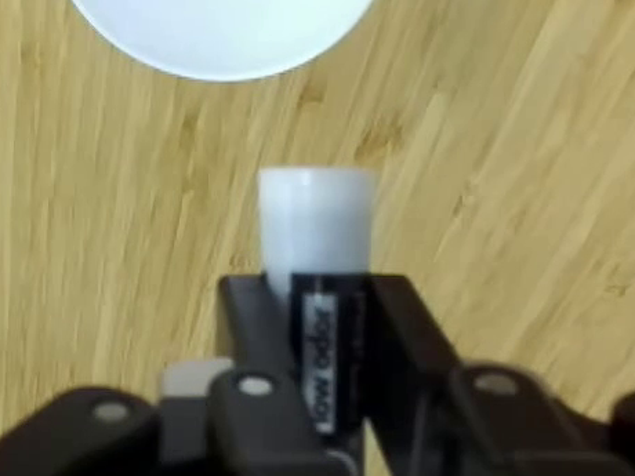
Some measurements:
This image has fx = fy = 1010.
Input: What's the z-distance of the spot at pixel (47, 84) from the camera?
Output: 34.0 centimetres.
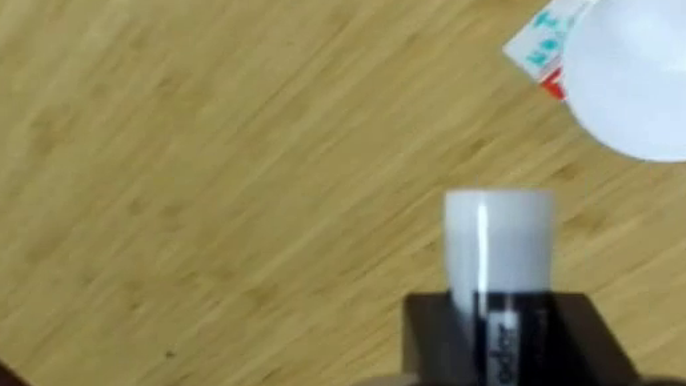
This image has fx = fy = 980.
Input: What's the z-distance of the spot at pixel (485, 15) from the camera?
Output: 44.1 centimetres.
